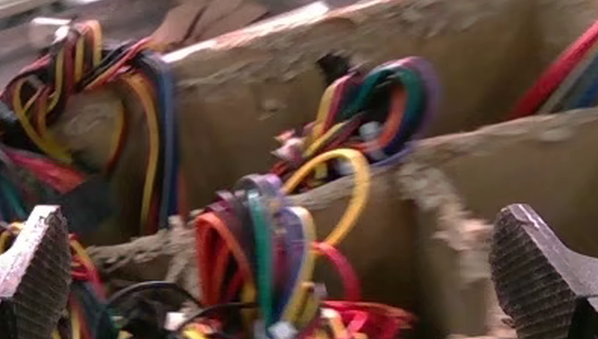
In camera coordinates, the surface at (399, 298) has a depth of 0.287 m.
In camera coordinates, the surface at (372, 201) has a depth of 0.260 m.
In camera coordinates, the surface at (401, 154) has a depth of 0.258 m.
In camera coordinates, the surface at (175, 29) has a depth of 1.435 m.
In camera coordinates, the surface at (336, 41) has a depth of 0.310 m.
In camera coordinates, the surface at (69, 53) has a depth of 0.286 m.
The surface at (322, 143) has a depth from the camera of 0.263 m.
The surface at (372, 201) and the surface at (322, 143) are 0.030 m apart.
